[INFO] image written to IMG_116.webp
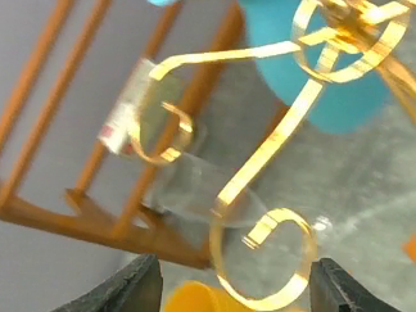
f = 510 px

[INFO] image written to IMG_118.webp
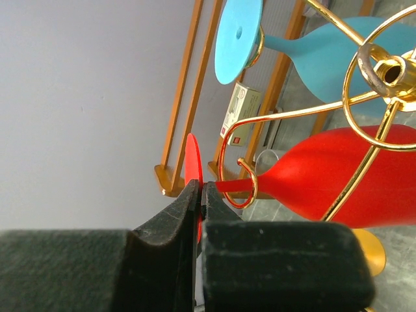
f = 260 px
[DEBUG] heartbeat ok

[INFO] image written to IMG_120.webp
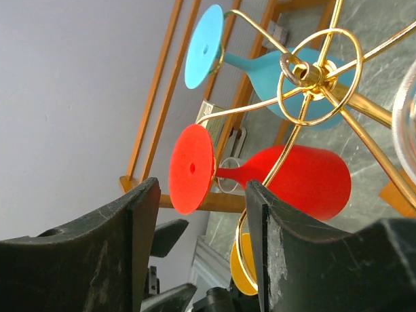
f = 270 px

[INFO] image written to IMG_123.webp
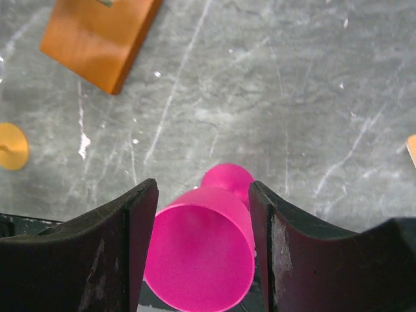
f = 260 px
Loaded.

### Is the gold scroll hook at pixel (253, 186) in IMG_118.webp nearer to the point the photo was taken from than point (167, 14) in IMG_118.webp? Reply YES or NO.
YES

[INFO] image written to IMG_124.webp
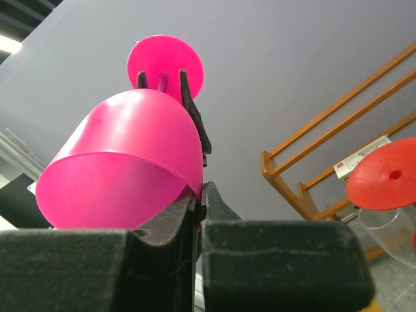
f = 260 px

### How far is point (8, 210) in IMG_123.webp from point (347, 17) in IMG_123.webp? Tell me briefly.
I get 56.0 cm.

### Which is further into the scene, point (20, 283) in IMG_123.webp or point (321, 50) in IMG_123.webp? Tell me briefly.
Point (321, 50) in IMG_123.webp, I'd say.

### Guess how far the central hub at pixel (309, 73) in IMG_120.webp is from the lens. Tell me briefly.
Around 14.6 cm.

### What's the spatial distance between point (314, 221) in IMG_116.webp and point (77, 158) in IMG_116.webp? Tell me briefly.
It's about 39.3 cm.

